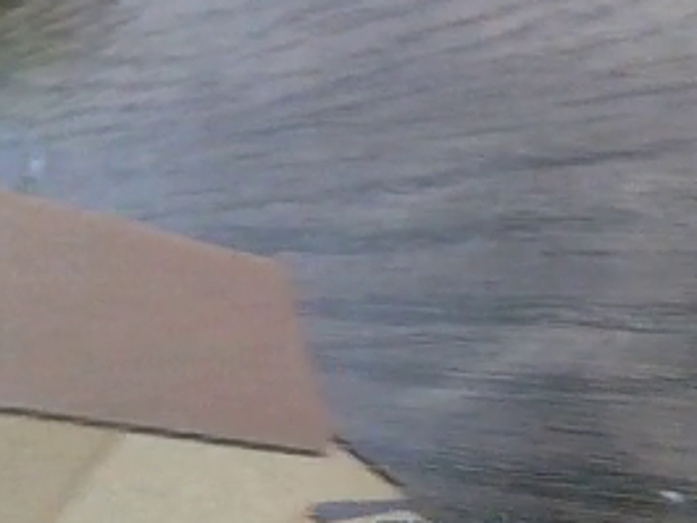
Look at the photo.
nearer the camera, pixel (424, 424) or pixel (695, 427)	pixel (695, 427)
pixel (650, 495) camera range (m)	0.139
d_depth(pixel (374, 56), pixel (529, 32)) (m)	0.027
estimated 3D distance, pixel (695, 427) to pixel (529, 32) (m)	0.068
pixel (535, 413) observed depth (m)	0.155
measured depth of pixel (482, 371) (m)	0.163
